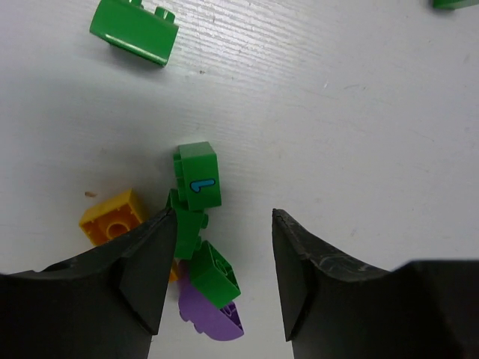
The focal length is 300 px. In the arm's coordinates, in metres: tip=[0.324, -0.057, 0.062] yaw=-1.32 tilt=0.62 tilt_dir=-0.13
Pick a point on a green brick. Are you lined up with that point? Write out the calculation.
Green brick: pixel (195, 160)
Spot straight below the gripper: (215, 200)
Gap right in the image ≈ -0.010 m
Gap up in the image ≈ 0.024 m
Image right, in the arm's axes = (cos(yaw), sin(yaw)) = (cos(-1.32), sin(-1.32)) = (0.248, -0.969)
Image up, in the arm's axes = (-sin(yaw), cos(yaw)) = (0.969, 0.248)
Move = gap right · image right + gap up · image up = -0.010 · (0.248, -0.969) + 0.024 · (0.969, 0.248) = (0.021, 0.016) m
Target = tip + move = (0.324, -0.057) + (0.021, 0.016) = (0.345, -0.041) m
Distance to move = √(0.021² + 0.016²) = 0.026 m
Lined up (within 0.02 m)? 0.026 ≥ 0.02, so no
